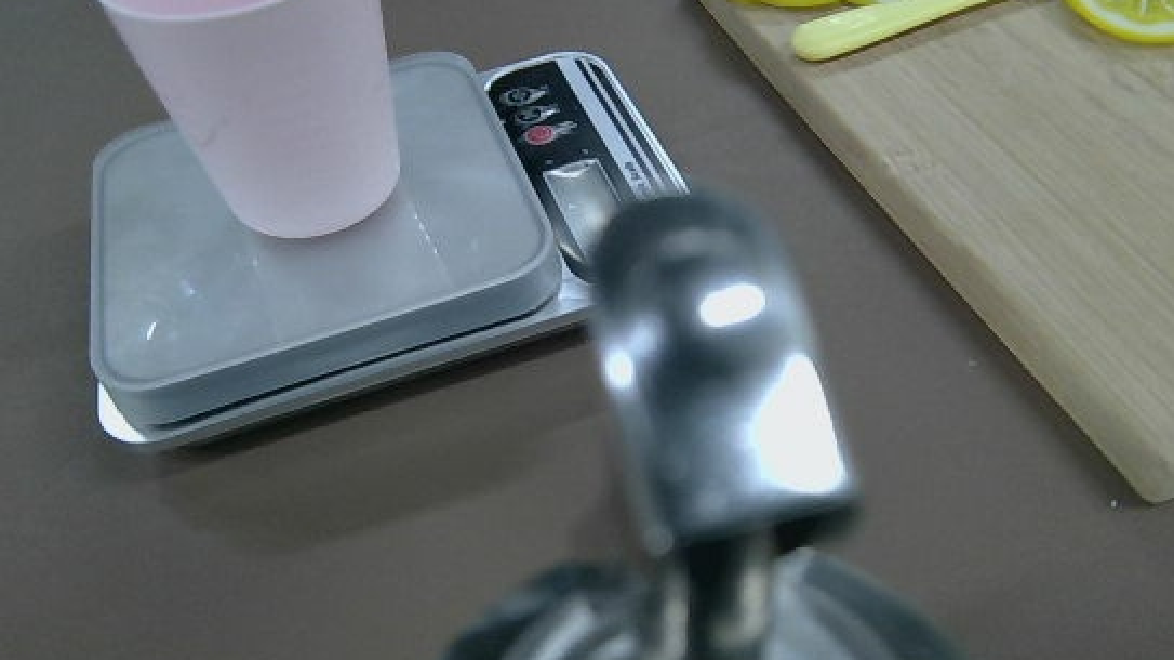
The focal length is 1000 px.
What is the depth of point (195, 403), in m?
0.297
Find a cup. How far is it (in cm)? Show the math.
Position in the image: (282, 150)
Opposite edges: (148, 80), (386, 48)
Apparent size = √((386 - 148)² + (80 - 48)²) = 240 px
Real size ≈ 6.6 cm
Distance from the camera = focal length × real size / apparent size = 1000 × 6.6 / 240 = 27.5 cm
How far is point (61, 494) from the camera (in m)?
0.316
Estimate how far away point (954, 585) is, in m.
0.263
